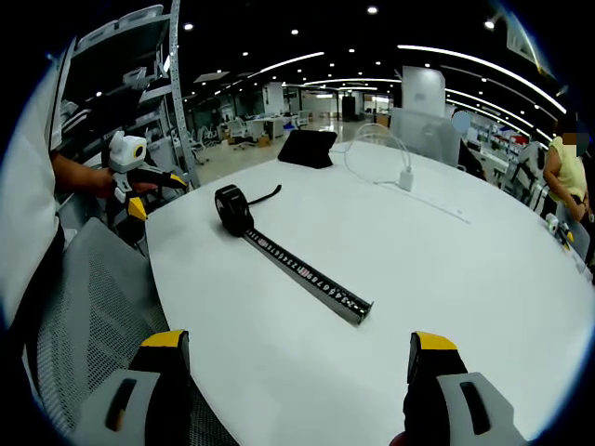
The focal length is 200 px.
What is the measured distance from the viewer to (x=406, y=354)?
16.3 cm

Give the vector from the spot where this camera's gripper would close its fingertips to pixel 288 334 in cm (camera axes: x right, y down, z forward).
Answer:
(-1.7, 4.7, 7.5)

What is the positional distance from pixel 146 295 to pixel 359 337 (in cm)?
32.5

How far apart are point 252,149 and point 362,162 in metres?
3.88

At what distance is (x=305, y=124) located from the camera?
4.68 m

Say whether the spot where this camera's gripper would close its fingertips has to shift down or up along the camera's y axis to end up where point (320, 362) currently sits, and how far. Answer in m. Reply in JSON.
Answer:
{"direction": "down", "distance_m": 0.067}

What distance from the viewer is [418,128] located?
2.913ft

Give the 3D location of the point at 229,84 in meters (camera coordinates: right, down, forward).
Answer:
(-2.131, -4.604, 4.305)

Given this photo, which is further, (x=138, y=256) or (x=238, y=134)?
(x=238, y=134)

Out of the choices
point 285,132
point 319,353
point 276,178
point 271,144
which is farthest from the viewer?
point 285,132

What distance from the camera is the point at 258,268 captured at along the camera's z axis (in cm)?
28.6

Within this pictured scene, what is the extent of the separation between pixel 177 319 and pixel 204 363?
82 millimetres

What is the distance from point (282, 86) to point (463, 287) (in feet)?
21.56

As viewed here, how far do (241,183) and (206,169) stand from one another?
3.21m

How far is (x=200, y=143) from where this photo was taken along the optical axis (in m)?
4.30

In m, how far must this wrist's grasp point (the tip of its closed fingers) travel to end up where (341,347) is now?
0.09

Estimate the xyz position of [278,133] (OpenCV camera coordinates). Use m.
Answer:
(-0.520, -2.498, 4.257)

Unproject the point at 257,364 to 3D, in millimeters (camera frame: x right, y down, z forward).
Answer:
(-44, 134, 171)

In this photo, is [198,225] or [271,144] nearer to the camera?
[198,225]

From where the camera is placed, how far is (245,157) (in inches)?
135.06

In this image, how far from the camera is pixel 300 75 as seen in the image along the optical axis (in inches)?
178.11

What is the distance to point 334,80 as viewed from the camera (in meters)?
4.52

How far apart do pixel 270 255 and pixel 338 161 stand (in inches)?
20.10

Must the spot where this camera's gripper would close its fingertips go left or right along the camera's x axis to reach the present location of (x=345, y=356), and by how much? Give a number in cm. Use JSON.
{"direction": "right", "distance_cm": 4.3}

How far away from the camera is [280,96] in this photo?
483.0cm

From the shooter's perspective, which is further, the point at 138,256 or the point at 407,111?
the point at 407,111

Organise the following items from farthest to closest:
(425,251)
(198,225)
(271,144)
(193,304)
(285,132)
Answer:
(285,132) > (271,144) > (198,225) > (425,251) > (193,304)
